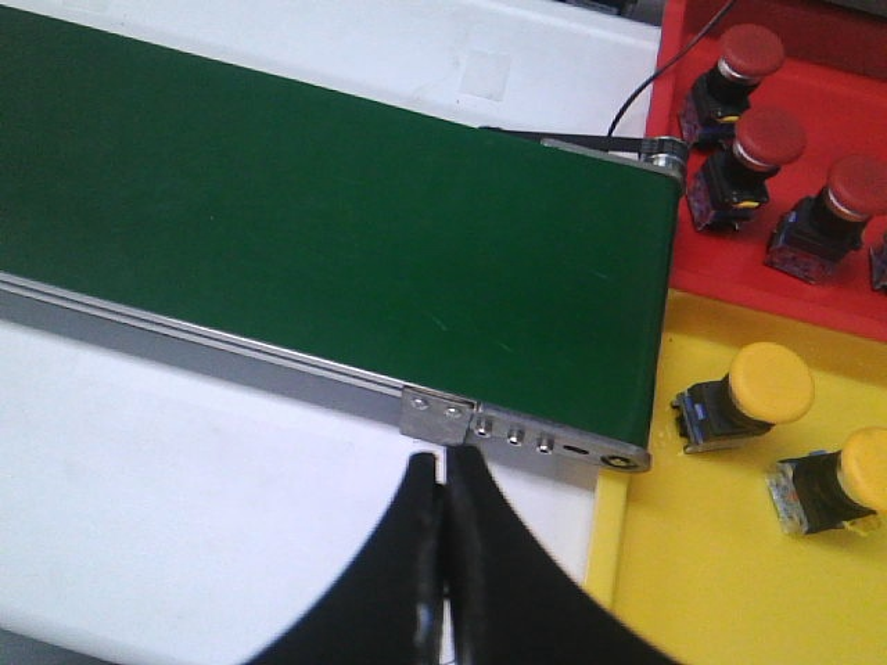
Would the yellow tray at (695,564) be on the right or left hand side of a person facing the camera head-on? left
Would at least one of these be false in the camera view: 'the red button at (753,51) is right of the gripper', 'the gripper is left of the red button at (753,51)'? no
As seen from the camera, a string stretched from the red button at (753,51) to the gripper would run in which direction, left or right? left
